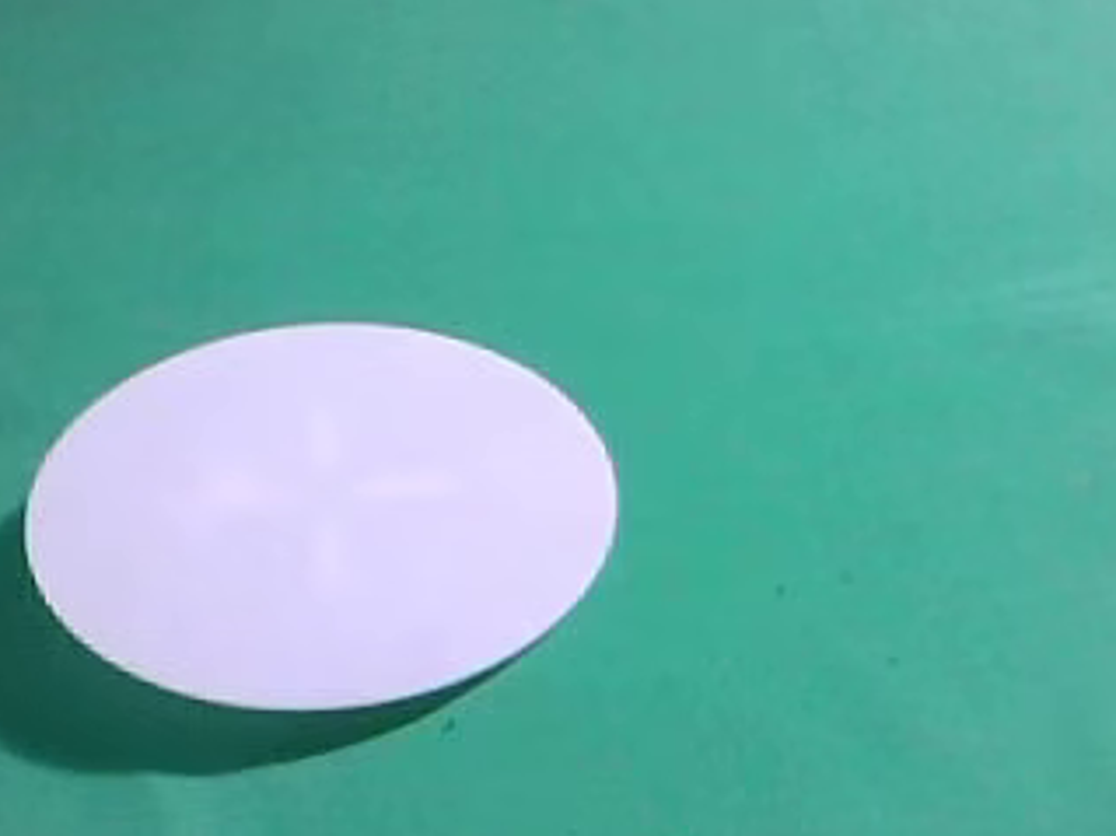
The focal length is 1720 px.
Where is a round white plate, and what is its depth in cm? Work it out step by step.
Position in the image: (334, 515)
Edge pixels: (26, 515), (613, 515)
Apparent size = 613 − 26 = 587 px
True size ≈ 11.8 cm
Depth = focal length × true size / apparent size = 1720 × 11.8 / 587 = 34.6 cm
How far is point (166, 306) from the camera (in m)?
0.431
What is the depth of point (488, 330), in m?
0.406
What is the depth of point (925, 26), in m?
0.502
